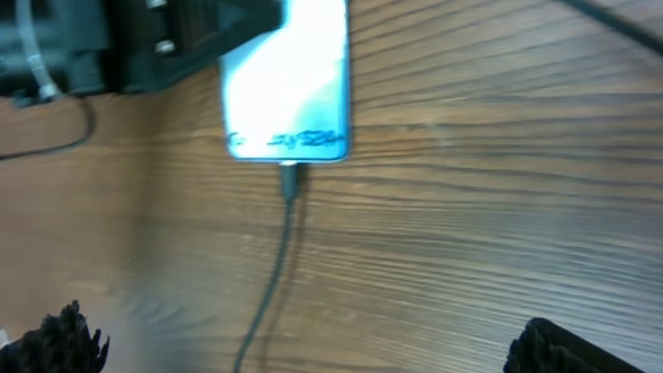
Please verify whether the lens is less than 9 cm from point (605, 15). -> No.
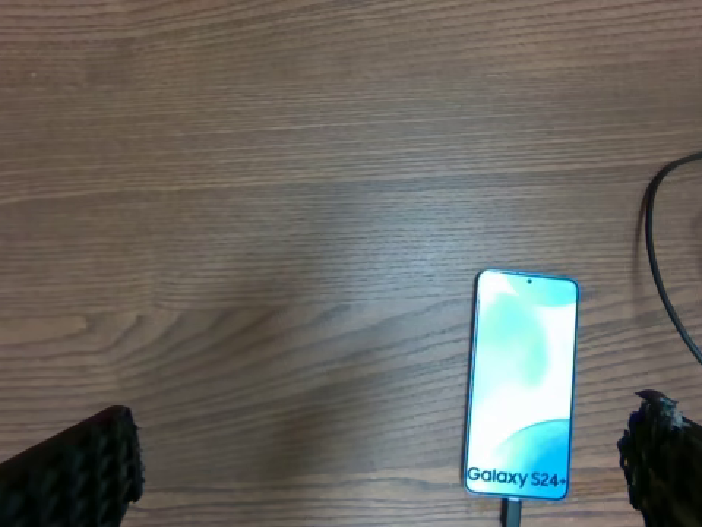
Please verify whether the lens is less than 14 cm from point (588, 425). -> No.
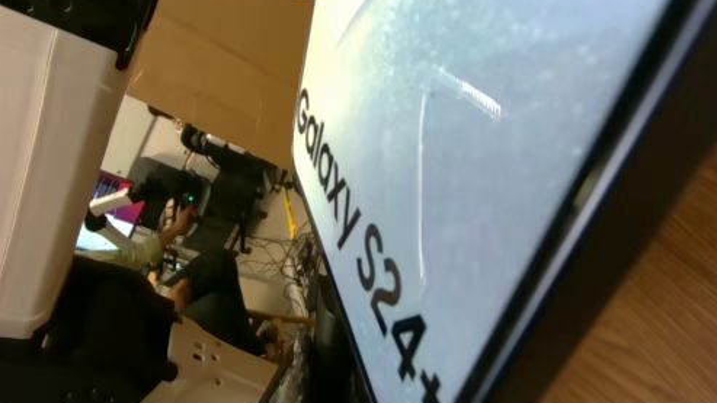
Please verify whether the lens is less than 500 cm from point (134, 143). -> Yes.
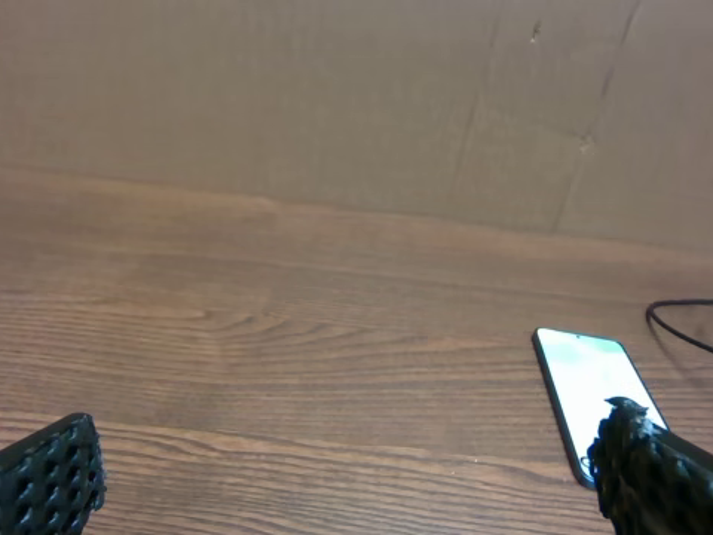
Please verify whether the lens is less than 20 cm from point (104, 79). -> No.
